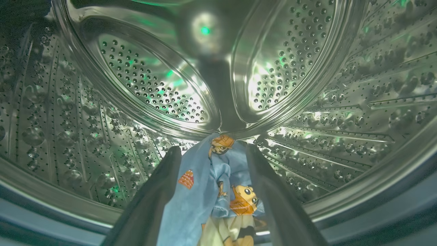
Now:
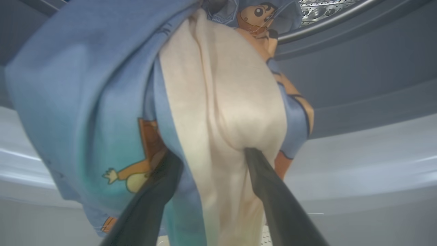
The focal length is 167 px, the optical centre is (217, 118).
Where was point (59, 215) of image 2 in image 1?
out of view
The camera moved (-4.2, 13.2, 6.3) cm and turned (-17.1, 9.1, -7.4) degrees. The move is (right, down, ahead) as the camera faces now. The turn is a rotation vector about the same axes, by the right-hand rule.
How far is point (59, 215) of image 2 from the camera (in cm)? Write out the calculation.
Match in image 1: out of view, so can't triangulate
Estimated depth: about 29.8 cm
